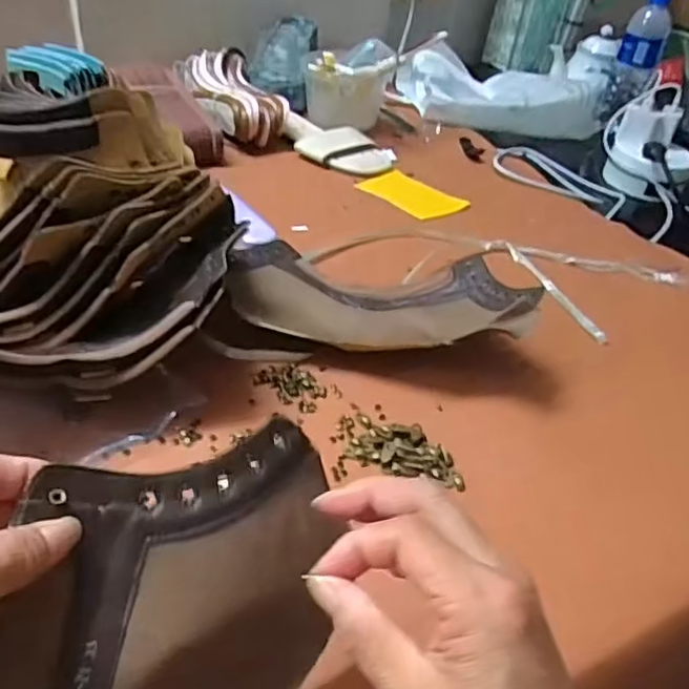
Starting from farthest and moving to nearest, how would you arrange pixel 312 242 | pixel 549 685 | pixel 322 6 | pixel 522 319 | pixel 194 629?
pixel 322 6, pixel 312 242, pixel 522 319, pixel 194 629, pixel 549 685

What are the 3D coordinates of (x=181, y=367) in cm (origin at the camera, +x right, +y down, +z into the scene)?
(-13.0, 1.8, 50.8)

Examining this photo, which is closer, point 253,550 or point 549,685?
point 549,685

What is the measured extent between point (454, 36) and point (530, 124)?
383 mm

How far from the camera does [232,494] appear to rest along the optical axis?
0.280 m

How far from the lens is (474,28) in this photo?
129.5 centimetres

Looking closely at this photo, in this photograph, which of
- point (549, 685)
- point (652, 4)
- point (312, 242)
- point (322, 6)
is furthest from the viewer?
point (322, 6)

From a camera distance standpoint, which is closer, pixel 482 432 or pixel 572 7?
pixel 482 432

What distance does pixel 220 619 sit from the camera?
0.269 meters

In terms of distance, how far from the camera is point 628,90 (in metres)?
1.095

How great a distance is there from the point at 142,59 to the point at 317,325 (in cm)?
76.1

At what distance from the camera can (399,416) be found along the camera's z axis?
0.499 metres

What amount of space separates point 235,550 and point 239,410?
222mm

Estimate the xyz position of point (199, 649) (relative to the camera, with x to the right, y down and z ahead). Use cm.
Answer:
(-6.0, 12.5, 26.3)

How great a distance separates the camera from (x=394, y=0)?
1.153 metres

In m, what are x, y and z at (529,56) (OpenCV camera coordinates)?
(0.355, -0.552, 1.226)

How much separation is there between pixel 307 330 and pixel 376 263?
16.5cm

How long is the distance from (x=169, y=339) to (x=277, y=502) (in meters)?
0.188

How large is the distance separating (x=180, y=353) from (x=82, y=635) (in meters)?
0.292

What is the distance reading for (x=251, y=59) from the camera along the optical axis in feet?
3.358

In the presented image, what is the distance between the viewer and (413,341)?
51.9cm

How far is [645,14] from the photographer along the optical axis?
0.992m

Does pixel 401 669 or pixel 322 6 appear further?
pixel 322 6
